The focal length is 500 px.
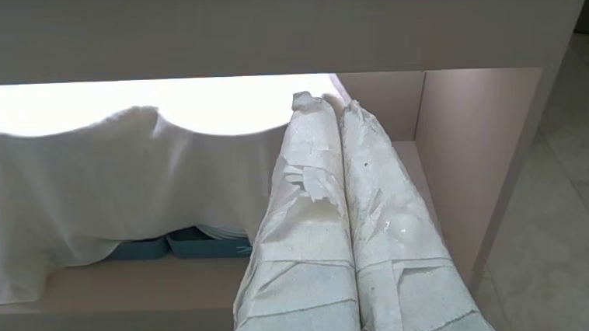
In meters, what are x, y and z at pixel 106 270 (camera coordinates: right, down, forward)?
(-0.285, 0.158, 0.769)

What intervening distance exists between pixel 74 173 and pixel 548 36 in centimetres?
57.0

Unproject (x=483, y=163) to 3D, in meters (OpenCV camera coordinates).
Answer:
(0.229, -0.003, 0.611)

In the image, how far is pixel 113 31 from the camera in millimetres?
416

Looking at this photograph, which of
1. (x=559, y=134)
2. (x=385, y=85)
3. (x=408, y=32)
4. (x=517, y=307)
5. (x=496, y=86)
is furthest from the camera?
(x=559, y=134)

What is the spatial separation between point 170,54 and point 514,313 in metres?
1.02

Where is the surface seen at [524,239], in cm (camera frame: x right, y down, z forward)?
(58.6, 18.8, 128.5)

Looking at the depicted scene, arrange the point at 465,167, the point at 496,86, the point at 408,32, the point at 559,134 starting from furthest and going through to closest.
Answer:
1. the point at 559,134
2. the point at 465,167
3. the point at 496,86
4. the point at 408,32

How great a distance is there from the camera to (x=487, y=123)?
58.9 cm

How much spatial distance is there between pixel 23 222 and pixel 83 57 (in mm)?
374

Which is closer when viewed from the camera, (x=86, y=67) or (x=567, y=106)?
(x=86, y=67)

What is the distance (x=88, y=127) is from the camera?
63.8 centimetres

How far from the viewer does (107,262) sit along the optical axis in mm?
775

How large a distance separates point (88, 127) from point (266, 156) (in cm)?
23.1

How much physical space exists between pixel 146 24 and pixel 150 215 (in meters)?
0.36

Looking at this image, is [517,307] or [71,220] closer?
[71,220]

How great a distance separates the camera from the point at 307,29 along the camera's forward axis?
1.376 ft

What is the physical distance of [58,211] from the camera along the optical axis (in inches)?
27.24

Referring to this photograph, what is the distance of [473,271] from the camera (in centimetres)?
66.7

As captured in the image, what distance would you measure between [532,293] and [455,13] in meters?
0.97

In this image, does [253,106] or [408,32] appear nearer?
[408,32]

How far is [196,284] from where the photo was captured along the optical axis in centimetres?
75.2

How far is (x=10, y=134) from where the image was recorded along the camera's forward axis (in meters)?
0.64
